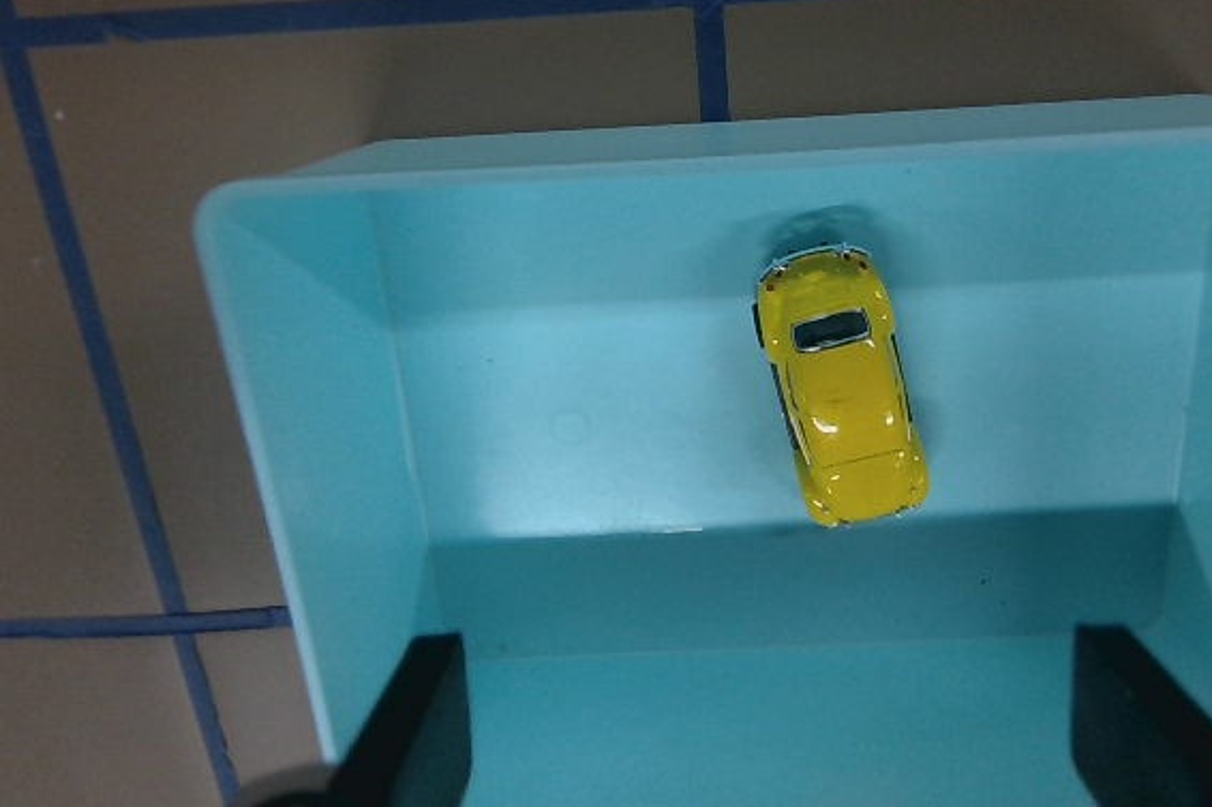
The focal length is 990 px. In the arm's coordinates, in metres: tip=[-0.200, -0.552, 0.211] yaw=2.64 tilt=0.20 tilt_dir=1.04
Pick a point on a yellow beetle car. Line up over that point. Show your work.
Yellow beetle car: pixel (821, 313)
Where the gripper would land: (726, 286)
Gap right in the picture ≈ 0.031 m
Gap up in the picture ≈ -0.001 m
Picture right, in the arm's axes = (cos(yaw), sin(yaw)) = (cos(2.64), sin(2.64)) = (-0.877, 0.481)
Picture up, in the arm's axes = (-sin(yaw), cos(yaw)) = (-0.481, -0.877)
Move = gap right × picture right + gap up × picture up = 0.031 × (-0.877, 0.481) + (-0.001) × (-0.481, -0.877) = (-0.027, 0.016) m
Target = tip + move = (-0.200, -0.552) + (-0.027, 0.016) = (-0.227, -0.536) m
Length of the move = √((-0.027)² + 0.016²) = 0.031 m
Lined up already (within 0.02 m)? 0.031 ≥ 0.02, so no
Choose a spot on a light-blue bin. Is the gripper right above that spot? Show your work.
Light-blue bin: pixel (502, 379)
Where the gripper would land: (726, 286)
Gap right in the picture ≈ -0.085 m
Gap up in the picture ≈ -0.035 m
Picture right, in the arm's axes = (cos(yaw), sin(yaw)) = (cos(2.64), sin(2.64)) = (-0.877, 0.481)
Picture up, in the arm's axes = (-sin(yaw), cos(yaw)) = (-0.481, -0.877)
Move = gap right × picture right + gap up × picture up = -0.085 × (-0.877, 0.481) + (-0.035) × (-0.481, -0.877) = (0.091, -0.010) m
Target = tip + move = (-0.200, -0.552) + (0.091, -0.010) = (-0.109, -0.562) m
Length of the move = √(0.091² + (-0.010)²) = 0.092 m
Lined up (within 0.02 m)? 0.092 ≥ 0.02, so no
